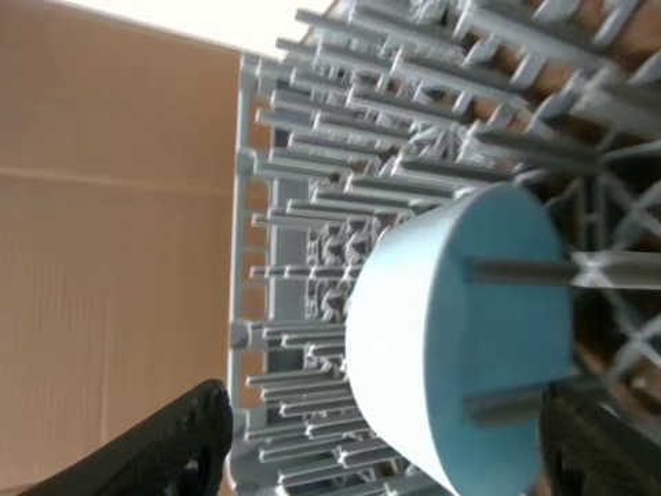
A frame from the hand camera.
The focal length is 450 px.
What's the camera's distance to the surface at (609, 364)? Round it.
19cm

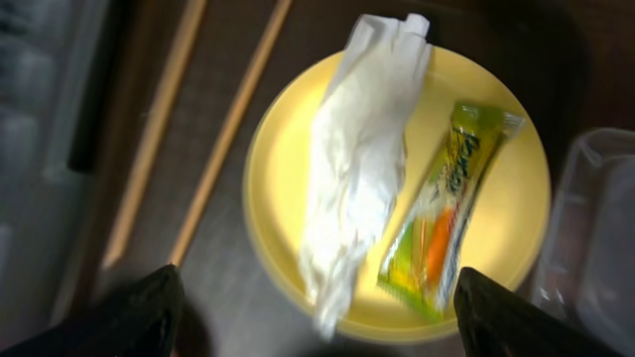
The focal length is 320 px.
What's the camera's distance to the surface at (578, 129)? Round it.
21cm

